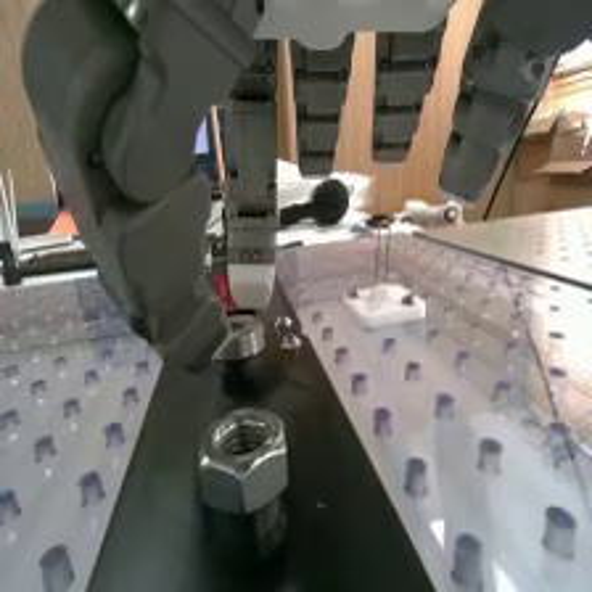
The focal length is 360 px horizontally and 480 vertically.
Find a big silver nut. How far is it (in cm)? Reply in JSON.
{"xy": [244, 458], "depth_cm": 7.5}
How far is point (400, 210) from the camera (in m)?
2.682
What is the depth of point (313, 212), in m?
1.019
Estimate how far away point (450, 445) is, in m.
0.113
